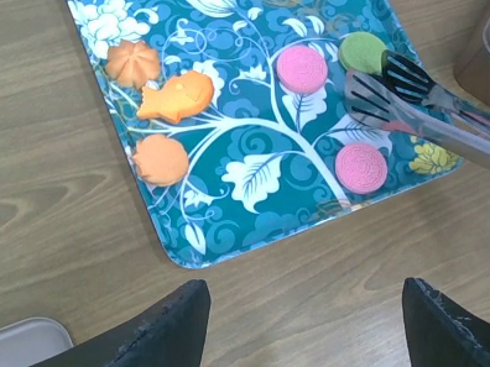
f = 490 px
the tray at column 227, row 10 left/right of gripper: left
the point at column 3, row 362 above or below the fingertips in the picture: below
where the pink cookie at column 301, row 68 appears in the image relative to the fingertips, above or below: above
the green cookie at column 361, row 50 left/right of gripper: right
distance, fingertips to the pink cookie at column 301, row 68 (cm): 31
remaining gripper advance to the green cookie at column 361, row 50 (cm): 32
